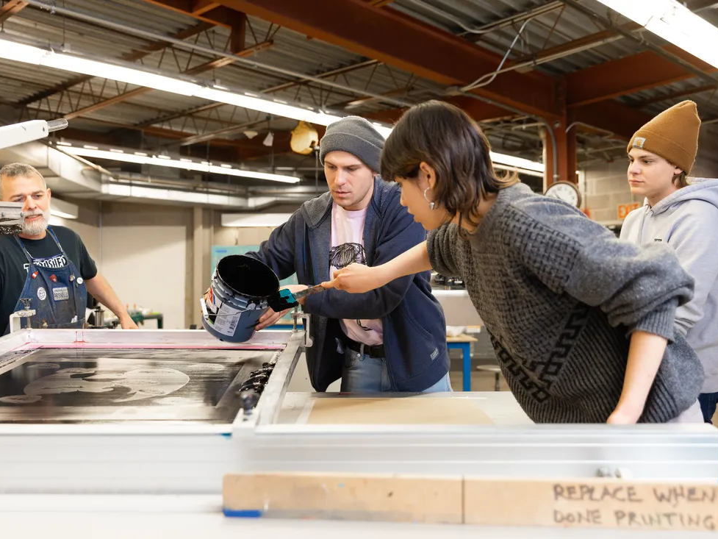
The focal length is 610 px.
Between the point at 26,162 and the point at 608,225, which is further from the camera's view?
the point at 608,225

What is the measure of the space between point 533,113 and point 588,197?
12.9ft

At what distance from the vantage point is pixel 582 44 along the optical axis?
479 centimetres

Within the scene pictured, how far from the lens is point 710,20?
17.0 ft

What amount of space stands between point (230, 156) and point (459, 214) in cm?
919

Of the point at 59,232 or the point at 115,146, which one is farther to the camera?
the point at 115,146

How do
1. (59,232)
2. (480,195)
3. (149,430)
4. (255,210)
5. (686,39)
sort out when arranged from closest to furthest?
(149,430) → (480,195) → (59,232) → (686,39) → (255,210)

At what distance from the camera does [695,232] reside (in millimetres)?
1745

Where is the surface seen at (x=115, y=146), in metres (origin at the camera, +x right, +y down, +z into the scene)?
(-3.22, -1.62, 8.06)

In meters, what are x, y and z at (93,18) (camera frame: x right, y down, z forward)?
(-1.65, -1.56, 3.81)

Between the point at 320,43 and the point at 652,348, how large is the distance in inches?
199

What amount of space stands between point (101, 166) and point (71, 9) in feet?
18.6

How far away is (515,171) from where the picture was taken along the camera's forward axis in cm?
103

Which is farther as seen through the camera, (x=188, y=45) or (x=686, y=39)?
(x=188, y=45)

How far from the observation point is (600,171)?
952 centimetres

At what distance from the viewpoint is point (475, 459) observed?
84 centimetres

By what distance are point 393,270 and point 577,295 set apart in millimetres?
508

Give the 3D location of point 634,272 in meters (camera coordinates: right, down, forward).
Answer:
(0.39, 0.00, 0.87)

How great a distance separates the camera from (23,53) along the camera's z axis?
349cm

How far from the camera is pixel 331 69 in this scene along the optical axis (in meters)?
6.10

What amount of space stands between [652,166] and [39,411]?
1.76m

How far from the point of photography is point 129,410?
1036mm

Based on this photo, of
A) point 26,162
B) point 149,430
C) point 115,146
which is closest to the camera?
point 149,430
